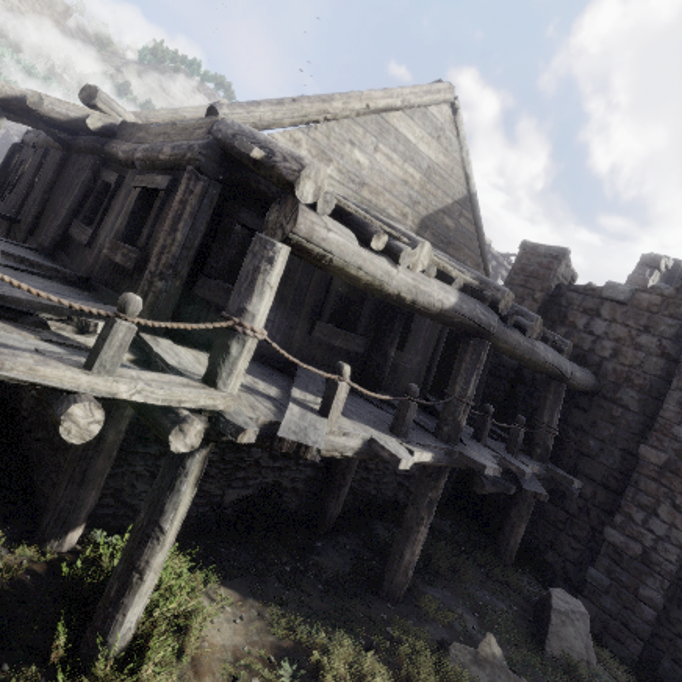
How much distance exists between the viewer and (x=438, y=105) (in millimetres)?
9513

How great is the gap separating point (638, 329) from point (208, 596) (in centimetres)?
1139

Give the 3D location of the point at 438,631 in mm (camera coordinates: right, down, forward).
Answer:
(1413, 4239, 7985)

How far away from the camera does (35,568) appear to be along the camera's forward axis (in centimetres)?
609

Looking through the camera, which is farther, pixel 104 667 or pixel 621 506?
pixel 621 506

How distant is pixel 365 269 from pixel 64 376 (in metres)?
3.53

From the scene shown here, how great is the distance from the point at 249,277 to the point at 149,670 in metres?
3.88

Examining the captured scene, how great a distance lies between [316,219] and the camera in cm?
539

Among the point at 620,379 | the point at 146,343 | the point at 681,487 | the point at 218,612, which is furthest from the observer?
the point at 620,379

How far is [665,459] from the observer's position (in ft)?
37.9

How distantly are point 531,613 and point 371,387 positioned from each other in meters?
5.08

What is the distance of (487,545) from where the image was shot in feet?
41.2

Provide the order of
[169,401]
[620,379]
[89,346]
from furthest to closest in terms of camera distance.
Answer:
1. [620,379]
2. [89,346]
3. [169,401]

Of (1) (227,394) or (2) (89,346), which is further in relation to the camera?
(2) (89,346)

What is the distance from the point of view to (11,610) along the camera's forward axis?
5.40 metres

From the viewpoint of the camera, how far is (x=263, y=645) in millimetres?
6487

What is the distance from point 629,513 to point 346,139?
10090mm

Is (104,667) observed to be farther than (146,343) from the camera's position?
No

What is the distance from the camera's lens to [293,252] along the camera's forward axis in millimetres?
5482

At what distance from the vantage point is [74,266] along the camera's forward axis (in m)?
8.67

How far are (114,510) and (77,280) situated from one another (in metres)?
3.45

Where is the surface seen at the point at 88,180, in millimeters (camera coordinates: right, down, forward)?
(-5151, -3287, 9610)

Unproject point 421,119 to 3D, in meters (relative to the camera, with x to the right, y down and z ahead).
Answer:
(1.53, -4.29, 9.36)
